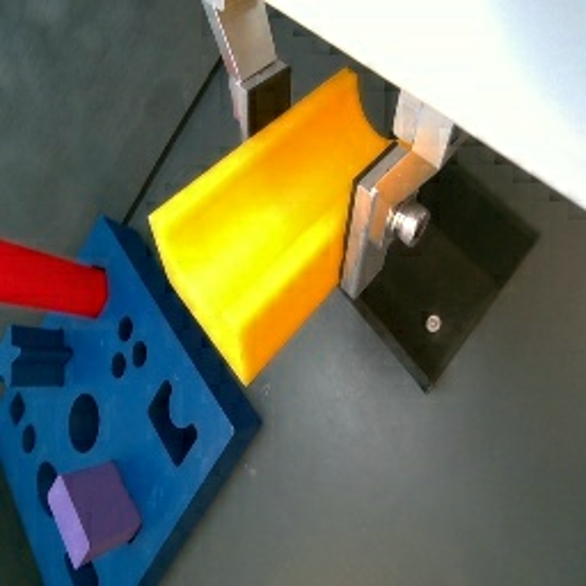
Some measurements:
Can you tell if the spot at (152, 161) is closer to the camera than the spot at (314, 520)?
No.
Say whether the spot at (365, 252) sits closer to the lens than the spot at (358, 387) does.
Yes.
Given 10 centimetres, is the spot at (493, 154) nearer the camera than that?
No.
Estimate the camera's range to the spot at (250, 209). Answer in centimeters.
13.1 centimetres.
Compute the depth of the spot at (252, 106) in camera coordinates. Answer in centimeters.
14.3 centimetres.
